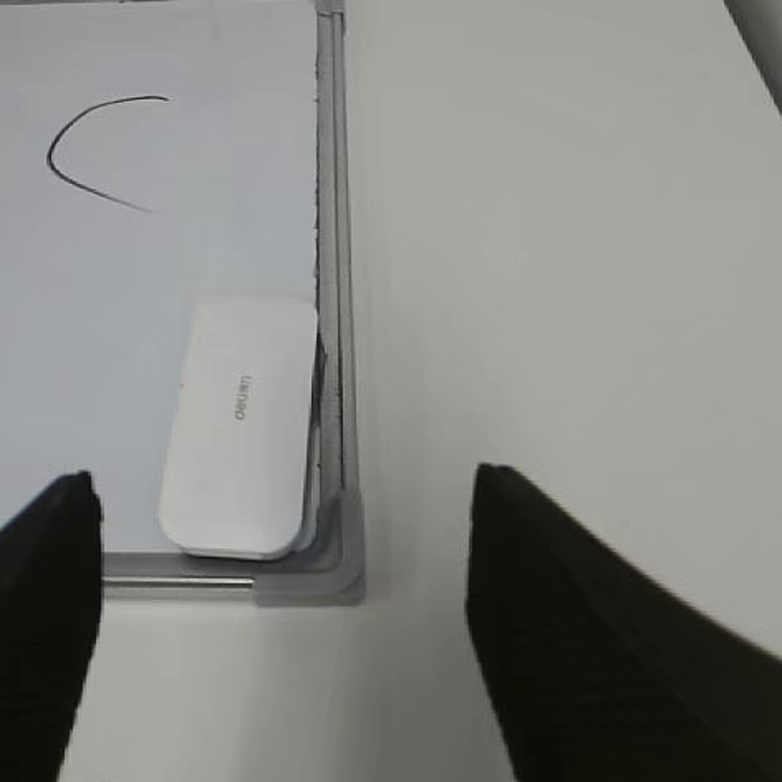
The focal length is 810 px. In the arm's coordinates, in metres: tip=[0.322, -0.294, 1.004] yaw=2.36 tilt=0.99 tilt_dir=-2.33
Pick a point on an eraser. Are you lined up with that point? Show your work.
Eraser: at (239, 431)
Spot straight below the gripper: (286, 737)
Offset right in the image ≈ -0.019 m
Offset up in the image ≈ 0.114 m
Image right, in the arm's axes = (cos(yaw), sin(yaw)) = (cos(2.36), sin(2.36)) = (-0.710, 0.704)
Image up, in the arm's axes = (-sin(yaw), cos(yaw)) = (-0.704, -0.710)
Move = offset right * image right + offset up * image up = -0.019 * (-0.710, 0.704) + 0.114 * (-0.704, -0.710) = (-0.067, -0.094) m
Goal = tip + move = (0.322, -0.294) + (-0.067, -0.094) = (0.255, -0.388) m
Length of the move = sqrt((-0.067)^2 + (-0.094)^2) = 0.115 m
Lined up (within 0.02 m)? 0.115 >= 0.02, so no
